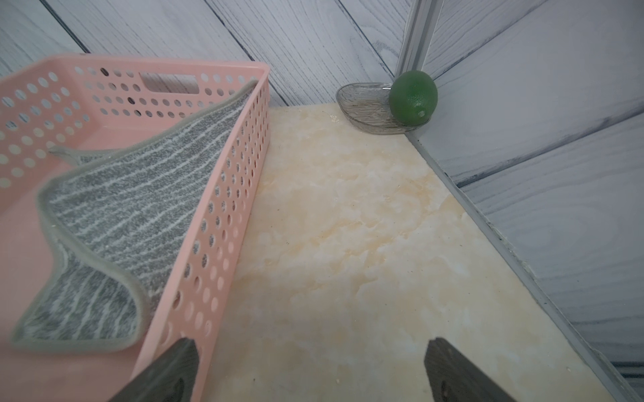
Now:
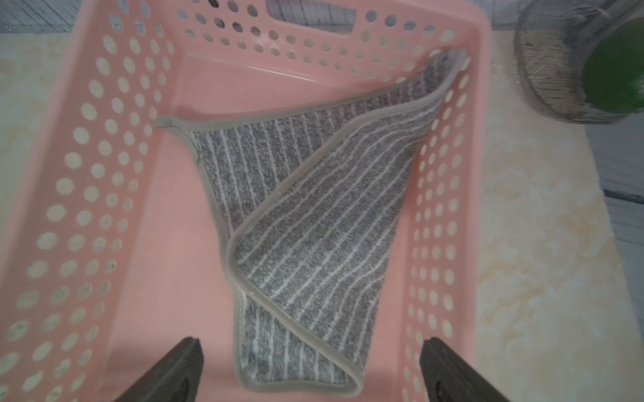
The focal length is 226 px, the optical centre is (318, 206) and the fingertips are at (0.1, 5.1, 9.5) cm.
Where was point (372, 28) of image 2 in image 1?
[208, 84]
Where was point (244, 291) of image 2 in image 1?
[63, 247]
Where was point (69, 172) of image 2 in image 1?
out of view
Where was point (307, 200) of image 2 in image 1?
[143, 172]
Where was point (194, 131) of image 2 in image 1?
[81, 156]
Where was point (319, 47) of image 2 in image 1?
[184, 104]
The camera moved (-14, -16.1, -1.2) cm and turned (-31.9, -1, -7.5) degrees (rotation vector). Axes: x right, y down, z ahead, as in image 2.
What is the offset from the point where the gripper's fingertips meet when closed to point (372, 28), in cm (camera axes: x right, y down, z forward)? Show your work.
Same point in image 1: (208, 84)
Lens distortion: small
With the camera's turn undone = (208, 84) rotated by (31.9, 1, 7.5) degrees = (169, -219)
Shift in y = -219 - 28 = -247 px
Pixels from centre = -219 - 206 = -425 px
Depth = (focal length * move down - pixels from centre * move ahead) / shift = (226 * (-16.1) - (-425) * (-1.2)) / (-247) = (-3638.6 - 510) / (-247) = -4148.6 / (-247) = 16.8 cm
Right of the camera ~ 4.1 cm
Down from the camera ~ -12.4 cm
Offset = (right, down, depth) - fingertips = (4.1, -12.4, 16.8) - (0.1, 5.1, 9.5) = (4.0, -17.5, 7.3) cm
Between the fingers? no
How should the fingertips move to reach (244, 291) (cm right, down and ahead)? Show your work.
Same point in image 1: (63, 247)
Lens distortion: small
With the camera's turn undone = (63, 247) rotated by (31.9, 1, 7.5) degrees = (52, 79)
Shift in y = 79 - 291 = -212 px
Pixels from centre = 79 - 206 = -127 px
Depth = (focal length * move down - pixels from centre * move ahead) / shift = (226 * (-16.1) - (-127) * (-1.2)) / (-212) = (-3638.6 - 152.4) / (-212) = -3791 / (-212) = 17.9 cm
Right of the camera ~ -5.9 cm
Down from the camera ~ 6.3 cm
Offset = (right, down, depth) - fingertips = (-5.9, 6.3, 17.9) - (0.1, 5.1, 9.5) = (-6.0, 1.2, 8.4) cm
Between the fingers? no
